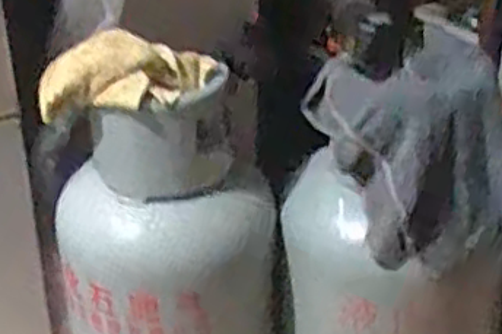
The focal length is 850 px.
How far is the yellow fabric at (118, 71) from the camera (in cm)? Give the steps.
Endpoints: (37, 92), (220, 62)
Physical size ≈ 24.1 cm
Apparent size = √((220 − 37)² + (92 − 62)²) = 185 px
Distance = focal length × physical size / apparent size = 850 × 24.1 / 185 = 110.7 cm
